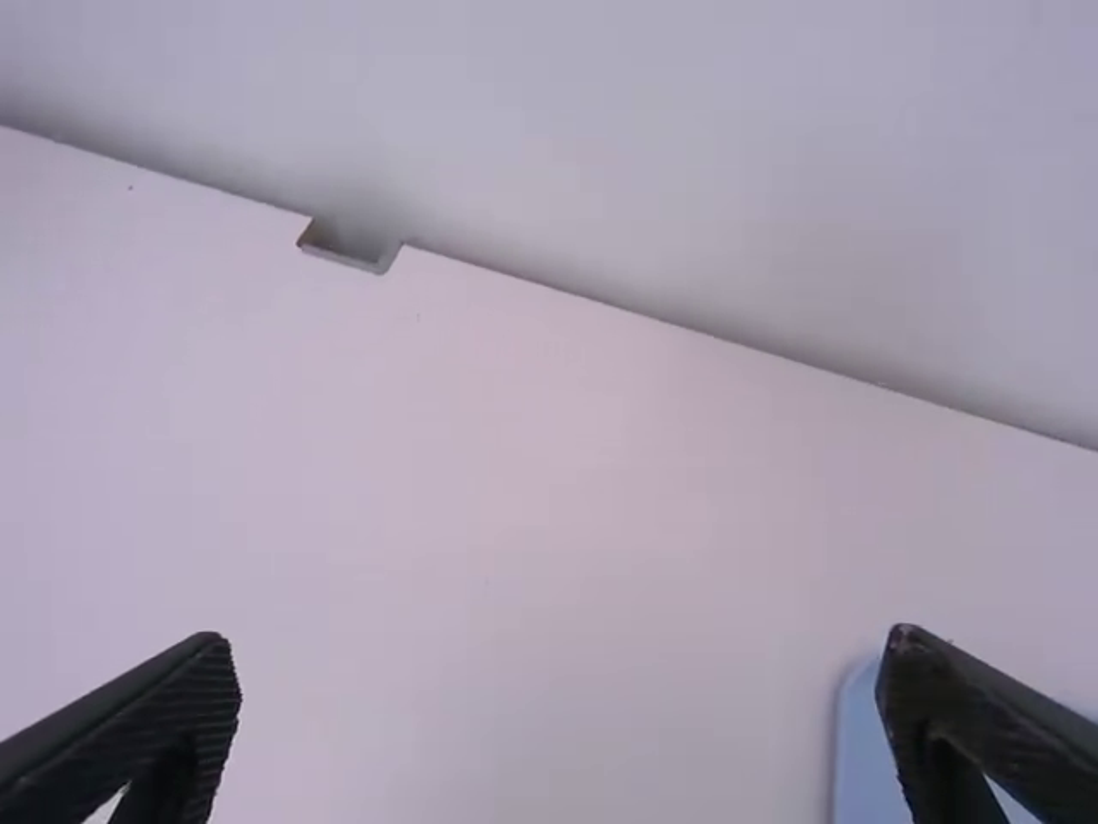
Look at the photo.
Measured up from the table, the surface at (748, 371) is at 0.0 inches.
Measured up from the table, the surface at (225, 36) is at 4.0 inches.
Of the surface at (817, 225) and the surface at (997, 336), the surface at (997, 336) is lower.
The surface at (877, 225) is 4.0 inches above the table.
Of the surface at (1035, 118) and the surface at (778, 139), the surface at (778, 139) is lower.
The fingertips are 9.6 inches off the table.
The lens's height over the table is 13.5 inches.
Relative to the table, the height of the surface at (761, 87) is 6.2 inches.
